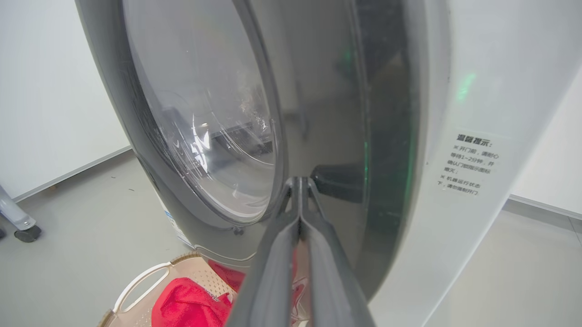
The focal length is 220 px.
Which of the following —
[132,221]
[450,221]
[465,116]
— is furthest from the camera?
[132,221]

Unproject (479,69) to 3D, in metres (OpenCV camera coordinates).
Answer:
(0.122, -0.072, 0.137)

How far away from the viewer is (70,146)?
2.802ft

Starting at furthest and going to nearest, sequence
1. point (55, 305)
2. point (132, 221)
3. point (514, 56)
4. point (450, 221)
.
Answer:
point (132, 221) > point (55, 305) > point (450, 221) > point (514, 56)

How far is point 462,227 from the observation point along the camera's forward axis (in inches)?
7.57

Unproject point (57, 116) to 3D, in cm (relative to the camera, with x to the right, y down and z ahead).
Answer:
(-85.5, -23.6, 78.4)

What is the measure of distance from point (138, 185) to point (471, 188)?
1094mm

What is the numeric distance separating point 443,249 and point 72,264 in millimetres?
879

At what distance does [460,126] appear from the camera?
15.8 cm

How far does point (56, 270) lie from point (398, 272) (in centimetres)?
85.7

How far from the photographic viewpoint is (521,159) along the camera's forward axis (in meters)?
0.148

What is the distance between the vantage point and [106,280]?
1.861 feet

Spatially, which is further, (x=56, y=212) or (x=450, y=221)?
(x=56, y=212)

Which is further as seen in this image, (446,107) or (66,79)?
(66,79)

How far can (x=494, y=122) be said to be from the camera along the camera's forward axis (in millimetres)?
146

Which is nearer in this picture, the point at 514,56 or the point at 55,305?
the point at 514,56

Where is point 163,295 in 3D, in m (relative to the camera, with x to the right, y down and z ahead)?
(-0.203, 0.185, 0.351)

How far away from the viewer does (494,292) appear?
0.514 meters

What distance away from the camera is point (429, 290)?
24.6cm

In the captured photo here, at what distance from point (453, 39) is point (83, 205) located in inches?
45.00

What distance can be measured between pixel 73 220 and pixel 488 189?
43.33 inches

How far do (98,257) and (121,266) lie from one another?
0.094 meters

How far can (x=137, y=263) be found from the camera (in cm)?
61.3
